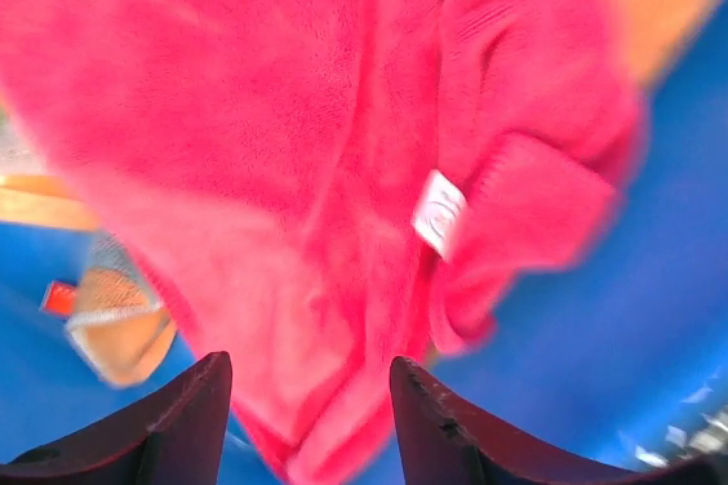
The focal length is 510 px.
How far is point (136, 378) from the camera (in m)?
0.260
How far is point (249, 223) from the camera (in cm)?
20.4
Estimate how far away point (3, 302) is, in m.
0.261
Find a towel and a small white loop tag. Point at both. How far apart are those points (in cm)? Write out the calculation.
Towel: at (256, 138), depth ≈ 19.8 cm
Small white loop tag: at (442, 203), depth ≈ 19.9 cm
Offset in the image plane ≈ 7.8 cm
Depth offset = 19.9 − 19.8 = 0.1 cm
Straight-line distance = √(offset in the image plane² + depth offset²) = √(7.8² + 0.1²) = 7.8 cm
